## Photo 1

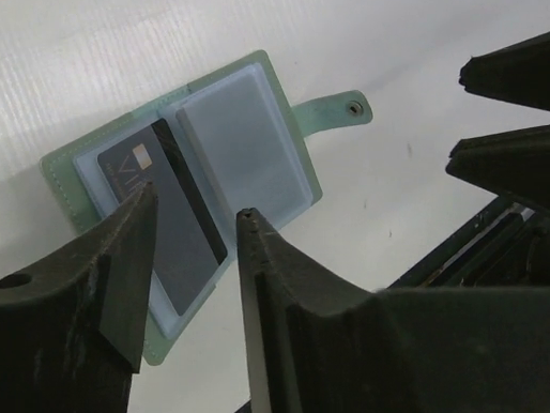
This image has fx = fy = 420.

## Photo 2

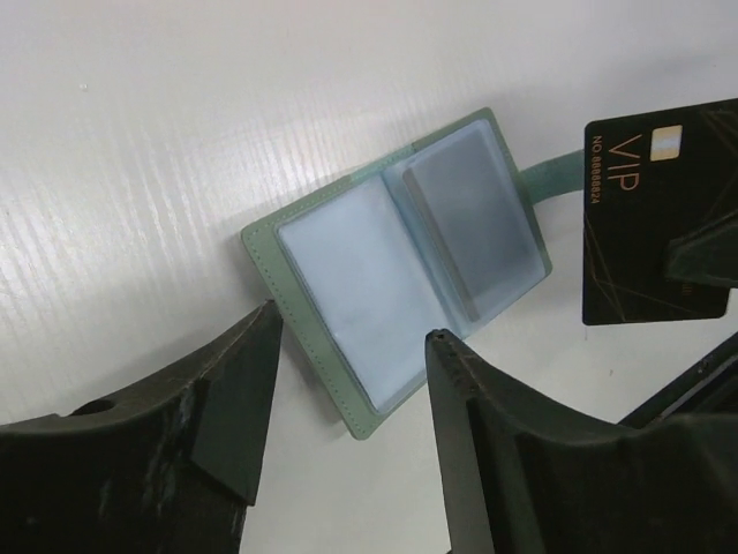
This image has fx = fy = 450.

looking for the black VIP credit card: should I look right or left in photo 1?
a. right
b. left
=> b.
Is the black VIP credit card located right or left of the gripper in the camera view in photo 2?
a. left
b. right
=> b.
